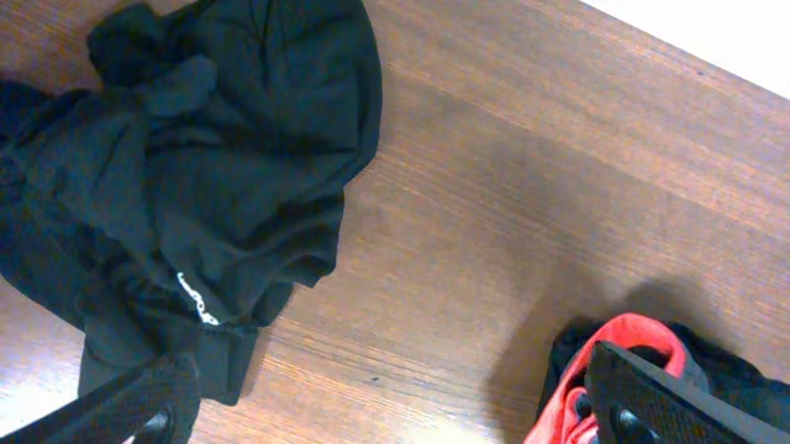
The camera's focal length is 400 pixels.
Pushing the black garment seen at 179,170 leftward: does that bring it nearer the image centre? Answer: no
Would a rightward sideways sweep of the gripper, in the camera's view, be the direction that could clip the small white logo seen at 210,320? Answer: no
